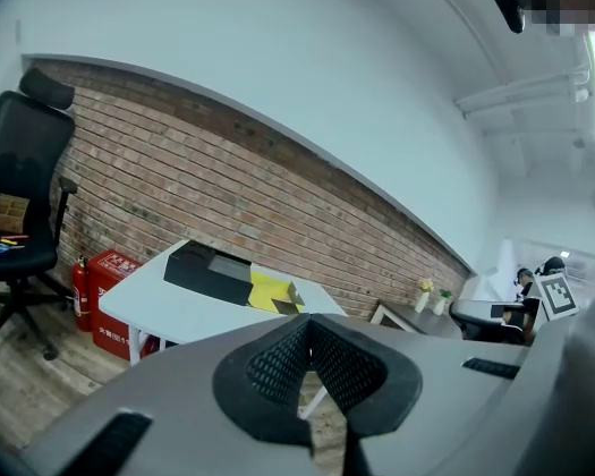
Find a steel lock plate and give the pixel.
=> not found
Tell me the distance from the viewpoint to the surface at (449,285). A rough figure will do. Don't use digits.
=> one thousand six hundred sixty-five millimetres
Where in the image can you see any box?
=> (207,272)
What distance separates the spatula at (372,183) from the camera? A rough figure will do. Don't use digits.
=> not in this picture
